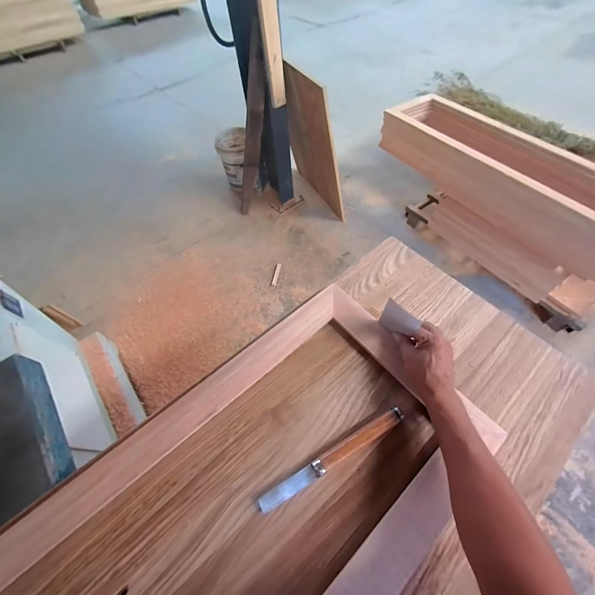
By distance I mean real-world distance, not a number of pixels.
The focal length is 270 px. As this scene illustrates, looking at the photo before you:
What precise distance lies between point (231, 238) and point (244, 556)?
173.8cm

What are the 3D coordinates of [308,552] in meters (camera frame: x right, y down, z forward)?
(0.016, 0.356, 0.381)

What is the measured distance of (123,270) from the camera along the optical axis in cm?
176.9

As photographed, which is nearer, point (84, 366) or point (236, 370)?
point (236, 370)

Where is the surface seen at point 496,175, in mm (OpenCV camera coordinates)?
(995, -612, 1345)

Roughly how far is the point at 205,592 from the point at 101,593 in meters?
0.138

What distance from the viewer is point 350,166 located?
229.2cm

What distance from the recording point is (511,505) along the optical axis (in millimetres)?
295

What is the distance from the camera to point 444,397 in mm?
398

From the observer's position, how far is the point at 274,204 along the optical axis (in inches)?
80.92

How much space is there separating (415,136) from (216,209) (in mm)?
1423

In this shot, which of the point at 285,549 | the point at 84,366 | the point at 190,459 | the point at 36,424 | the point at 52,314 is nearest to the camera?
the point at 285,549

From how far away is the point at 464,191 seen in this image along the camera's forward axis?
1494 millimetres

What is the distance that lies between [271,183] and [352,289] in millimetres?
1765

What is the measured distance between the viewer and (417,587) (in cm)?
35.5

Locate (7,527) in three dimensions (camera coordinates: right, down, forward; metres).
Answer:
(-0.409, 0.325, 0.392)

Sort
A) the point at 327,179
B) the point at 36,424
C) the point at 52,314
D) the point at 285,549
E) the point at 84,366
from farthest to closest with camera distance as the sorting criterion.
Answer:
the point at 327,179
the point at 52,314
the point at 84,366
the point at 36,424
the point at 285,549

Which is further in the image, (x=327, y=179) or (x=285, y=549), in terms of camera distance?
(x=327, y=179)

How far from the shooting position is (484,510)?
30.2cm

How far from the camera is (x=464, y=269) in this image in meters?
1.700

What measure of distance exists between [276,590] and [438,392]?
0.344 metres

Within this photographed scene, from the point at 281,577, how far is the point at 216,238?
1822 millimetres

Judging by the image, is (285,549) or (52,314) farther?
(52,314)
